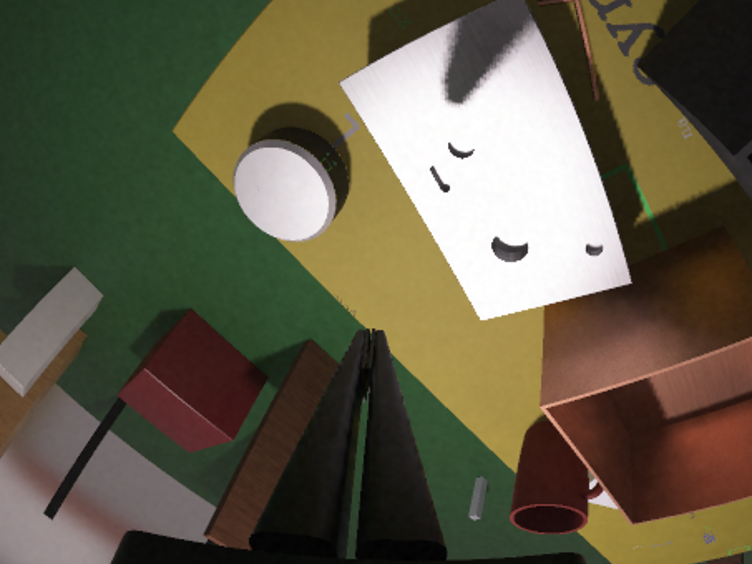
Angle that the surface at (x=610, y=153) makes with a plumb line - 90 deg
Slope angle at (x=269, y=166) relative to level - 0 deg
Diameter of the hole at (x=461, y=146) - 1.5cm
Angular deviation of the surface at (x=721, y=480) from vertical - 0 deg
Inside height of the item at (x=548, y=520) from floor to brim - 9.4cm
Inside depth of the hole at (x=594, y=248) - 0.6cm
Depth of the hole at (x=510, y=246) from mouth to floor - 1.2cm
